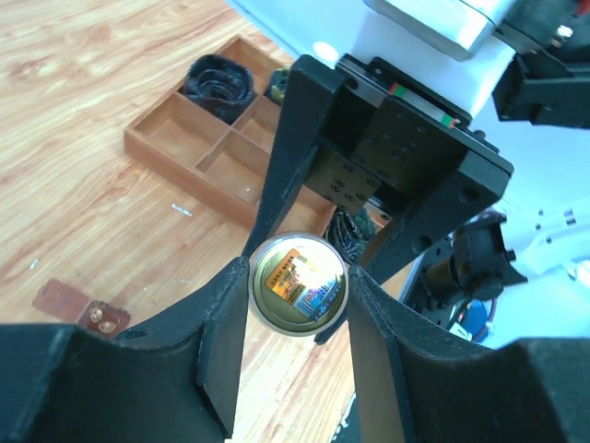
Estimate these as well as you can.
Relative to the camera, the wooden tray at (226, 166) sits at a depth of 48.6 cm.
With the gripper as reference, the wooden tray at (226, 166) sits to the left.
